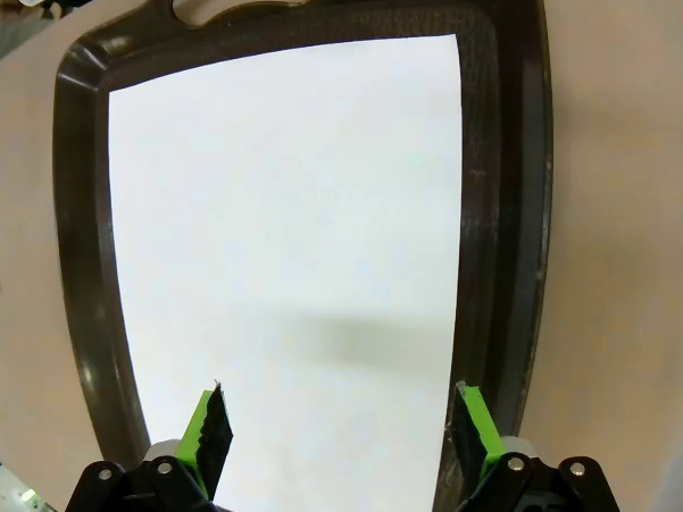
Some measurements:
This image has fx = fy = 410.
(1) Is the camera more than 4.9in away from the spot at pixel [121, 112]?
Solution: Yes
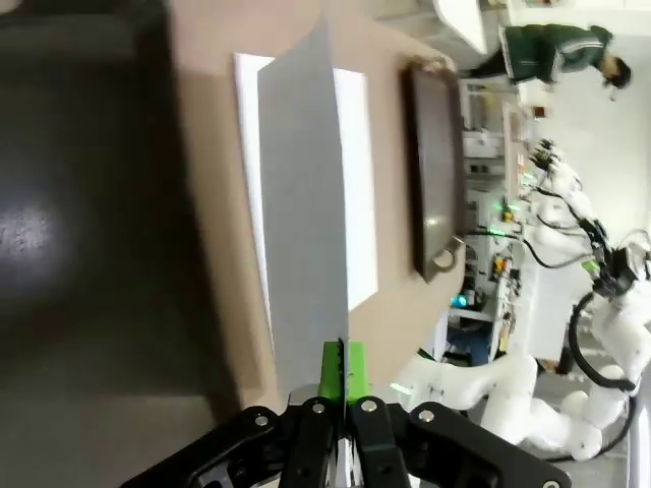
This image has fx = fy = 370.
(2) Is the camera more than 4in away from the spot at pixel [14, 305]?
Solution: Yes
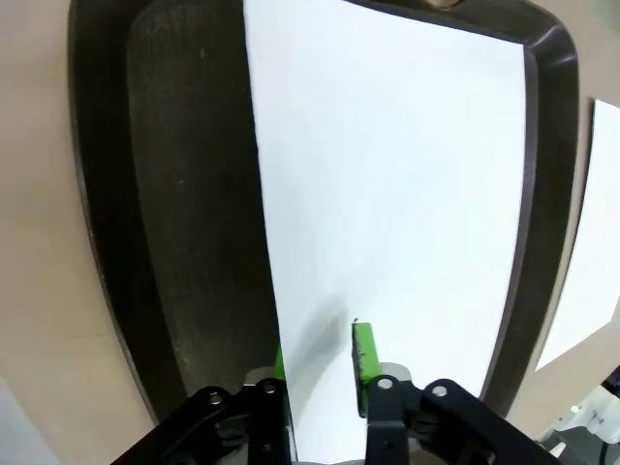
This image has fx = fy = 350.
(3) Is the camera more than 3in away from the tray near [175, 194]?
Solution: Yes
